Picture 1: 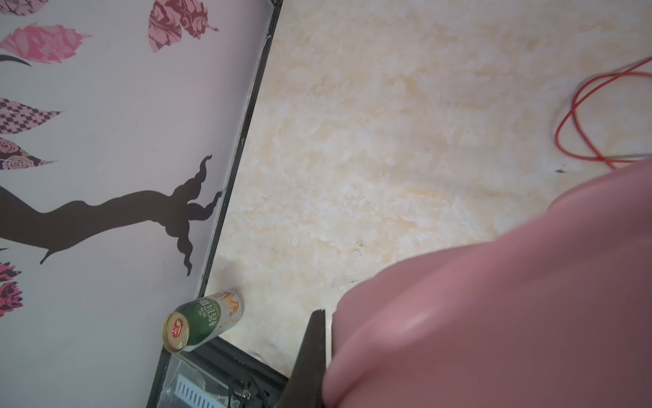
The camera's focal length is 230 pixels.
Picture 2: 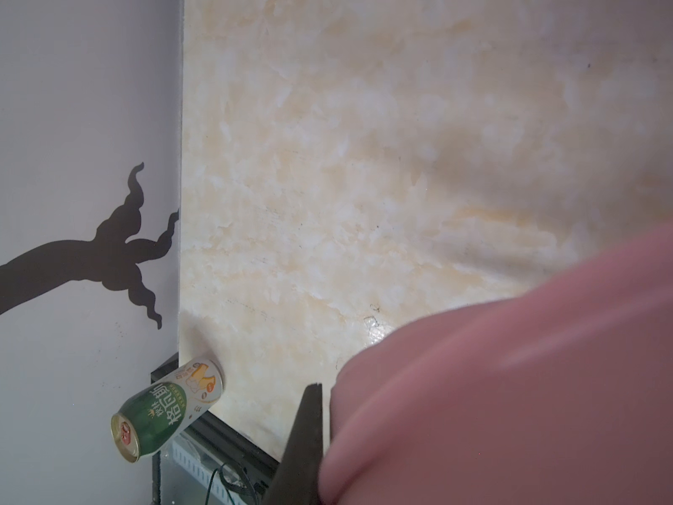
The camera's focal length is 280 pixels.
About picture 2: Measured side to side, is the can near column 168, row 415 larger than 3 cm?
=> yes
